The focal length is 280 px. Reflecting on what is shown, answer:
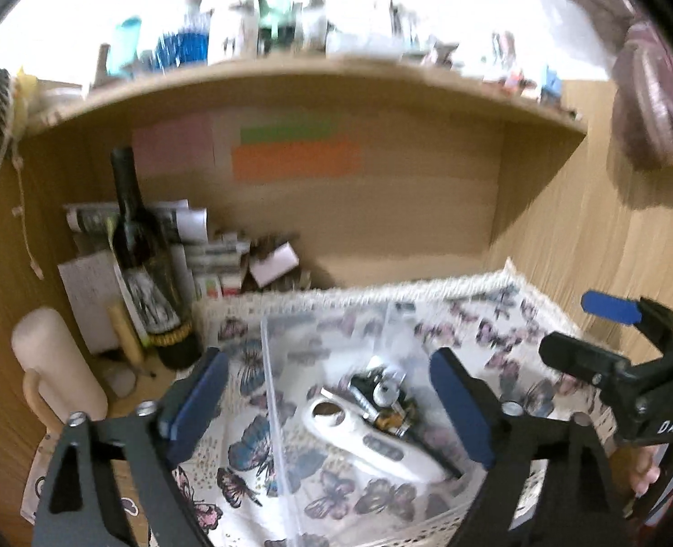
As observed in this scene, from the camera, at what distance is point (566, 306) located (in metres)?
0.351

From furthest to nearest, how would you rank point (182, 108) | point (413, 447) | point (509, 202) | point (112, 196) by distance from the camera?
point (509, 202), point (112, 196), point (182, 108), point (413, 447)

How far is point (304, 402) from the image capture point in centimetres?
28.3

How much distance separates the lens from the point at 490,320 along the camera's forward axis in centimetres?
41.3

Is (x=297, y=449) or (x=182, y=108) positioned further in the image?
(x=182, y=108)

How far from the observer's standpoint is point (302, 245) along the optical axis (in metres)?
0.482

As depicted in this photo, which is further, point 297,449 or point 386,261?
point 386,261

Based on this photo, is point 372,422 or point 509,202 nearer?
point 372,422

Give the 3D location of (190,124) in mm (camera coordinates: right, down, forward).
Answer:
(-229, -235, 349)

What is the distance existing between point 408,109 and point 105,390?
0.640 m

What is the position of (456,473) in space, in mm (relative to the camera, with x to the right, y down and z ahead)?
(106, 174, 180)

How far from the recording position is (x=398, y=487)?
0.192 meters

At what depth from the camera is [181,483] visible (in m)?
0.176

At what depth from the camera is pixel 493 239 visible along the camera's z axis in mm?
545

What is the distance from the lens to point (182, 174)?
38.2 centimetres

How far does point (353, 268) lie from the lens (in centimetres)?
52.1

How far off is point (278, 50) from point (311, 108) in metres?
0.183

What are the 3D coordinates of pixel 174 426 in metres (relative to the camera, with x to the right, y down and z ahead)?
(-0.046, 0.044, 0.061)

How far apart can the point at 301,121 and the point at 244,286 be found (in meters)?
0.268

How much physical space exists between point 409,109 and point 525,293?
0.397 m

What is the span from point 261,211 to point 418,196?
280 mm

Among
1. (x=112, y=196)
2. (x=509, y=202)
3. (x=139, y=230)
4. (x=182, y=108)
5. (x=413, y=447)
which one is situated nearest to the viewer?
(x=413, y=447)

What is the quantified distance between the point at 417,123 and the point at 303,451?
503mm
